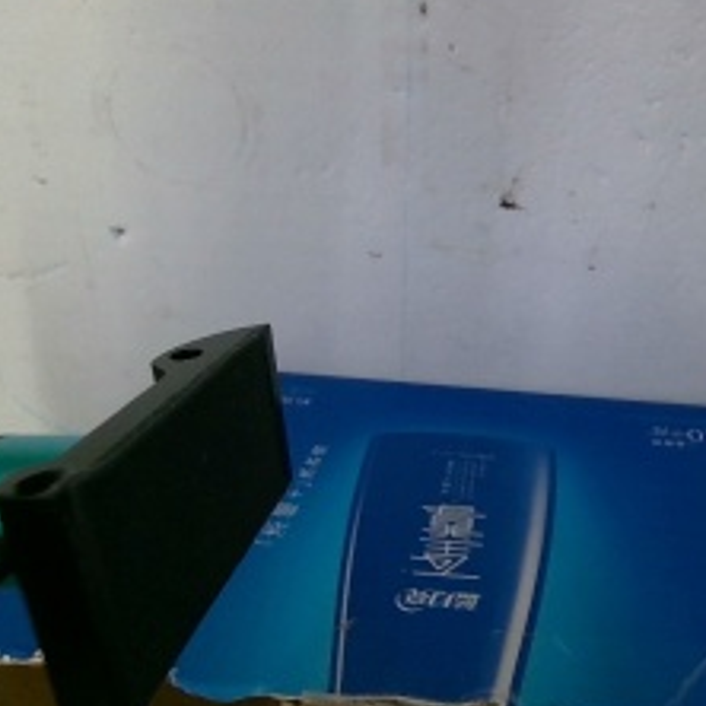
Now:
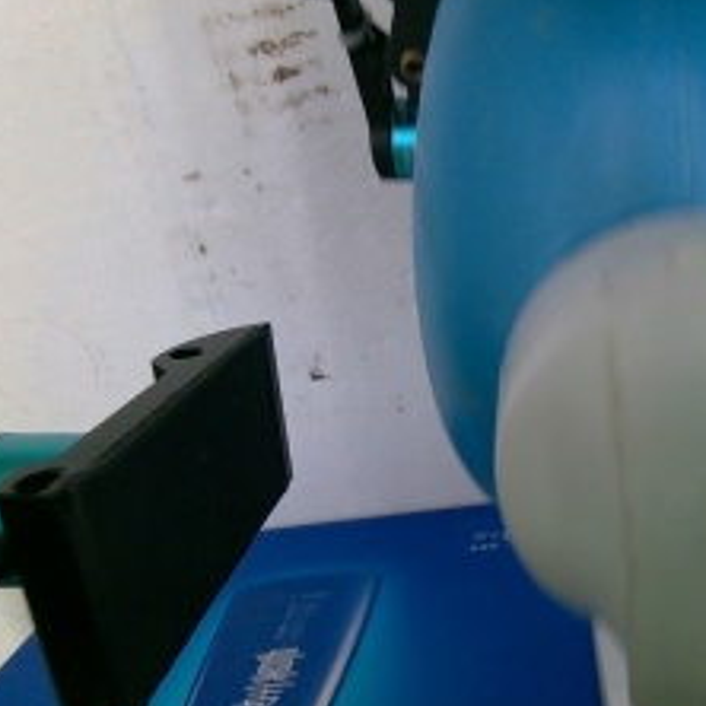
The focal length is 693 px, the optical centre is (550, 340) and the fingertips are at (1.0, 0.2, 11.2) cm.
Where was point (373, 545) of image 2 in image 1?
[532, 418]
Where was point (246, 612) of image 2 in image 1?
[392, 460]
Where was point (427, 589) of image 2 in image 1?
[618, 473]
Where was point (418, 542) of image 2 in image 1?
[586, 424]
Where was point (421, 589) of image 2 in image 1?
[603, 473]
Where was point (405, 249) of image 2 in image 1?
[662, 70]
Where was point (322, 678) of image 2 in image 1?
[521, 543]
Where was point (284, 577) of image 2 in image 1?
[433, 431]
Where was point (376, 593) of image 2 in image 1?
[554, 466]
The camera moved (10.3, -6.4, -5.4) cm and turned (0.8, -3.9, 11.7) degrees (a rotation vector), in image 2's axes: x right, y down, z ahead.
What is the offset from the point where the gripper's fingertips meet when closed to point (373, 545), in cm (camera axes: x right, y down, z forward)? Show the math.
Match in image 1: (532, 418)
Lens distortion: small
Corrected for the turn = (532, 418) rotated by (-0.8, 3.9, -11.7) degrees = (596, 425)
Parallax in x = 596 - 373 = 223 px
Pixels from centre = 596 - 550 = 46 px
Depth = (focal length * move right - pixels from centre * move ahead) / parallax = (693 * 10.3 - 46 * (-5.4)) / 223 = (7137.9 - (-248.4)) / 223 = 7386.3 / 223 = 33.1 cm
Right of the camera = (x - centre x) * depth / focal length = (373 - 550) * 33.1 / 693 = -8.5 cm
Down from the camera = (y - centre y) * depth / focal length = (545 - 340) * 33.1 / 693 = 9.8 cm
Offset = (right, down, depth) - fingertips = (-8.5, 9.8, 33.1) - (1.0, 0.2, 11.2) = (-9.5, 9.6, 21.9) cm
Is that point where the fingertips would close? no
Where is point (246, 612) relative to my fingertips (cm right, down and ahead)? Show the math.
Match in image 1: (392, 460)
Lens distortion: small
Corrected for the turn = (392, 460) rotated by (-0.8, 3.9, -11.7) degrees = (468, 493)
Parallax in x = 468 - 246 = 222 px
Pixels from centre = 468 - 550 = -82 px
Depth = (focal length * move right - pixels from centre * move ahead) / parallax = (693 * 10.3 - (-82) * (-5.4)) / 222 = (7137.9 - 442.8) / 222 = 6695.1 / 222 = 30.2 cm
Right of the camera ≈ -13.4 cm
Down from the camera ≈ 11.9 cm
Offset = (right, down, depth) - fingertips = (-13.4, 11.9, 30.2) - (1.0, 0.2, 11.2) = (-14.4, 11.7, 19.0) cm
Is that point where the fingertips would close? no
